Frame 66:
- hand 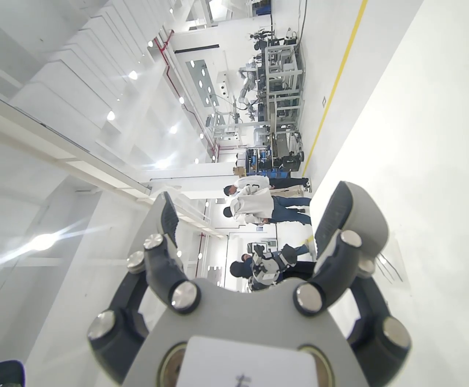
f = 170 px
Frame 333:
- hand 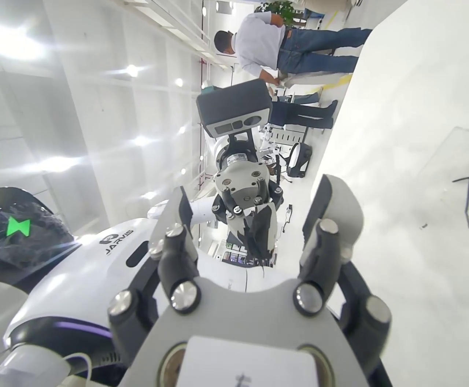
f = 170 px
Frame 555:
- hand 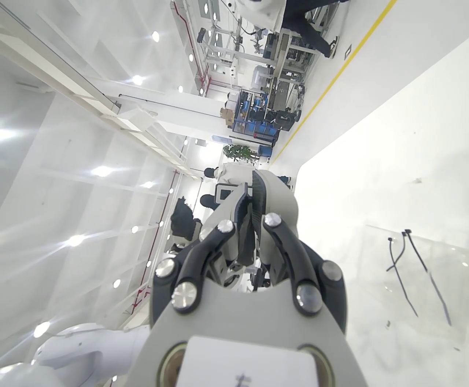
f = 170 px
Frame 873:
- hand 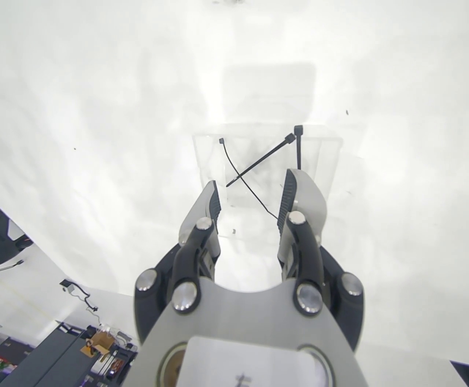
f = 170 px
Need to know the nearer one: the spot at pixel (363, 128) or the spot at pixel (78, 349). spot at pixel (363, 128)
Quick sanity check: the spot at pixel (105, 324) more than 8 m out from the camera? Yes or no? No
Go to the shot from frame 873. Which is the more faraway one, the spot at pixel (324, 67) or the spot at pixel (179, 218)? spot at pixel (179, 218)
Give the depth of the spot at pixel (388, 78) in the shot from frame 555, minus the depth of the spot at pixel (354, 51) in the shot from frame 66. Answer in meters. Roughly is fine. -0.4
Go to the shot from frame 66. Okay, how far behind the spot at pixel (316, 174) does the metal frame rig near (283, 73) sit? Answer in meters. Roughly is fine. 0.5
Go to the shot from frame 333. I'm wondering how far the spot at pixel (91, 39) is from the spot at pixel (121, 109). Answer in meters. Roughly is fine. 2.0
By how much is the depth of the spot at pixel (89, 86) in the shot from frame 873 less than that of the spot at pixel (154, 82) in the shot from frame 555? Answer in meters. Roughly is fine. 6.8
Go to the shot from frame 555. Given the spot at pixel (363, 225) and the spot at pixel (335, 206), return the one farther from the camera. spot at pixel (335, 206)
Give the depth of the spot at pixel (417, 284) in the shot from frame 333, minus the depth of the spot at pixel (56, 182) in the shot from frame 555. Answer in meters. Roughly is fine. -4.9
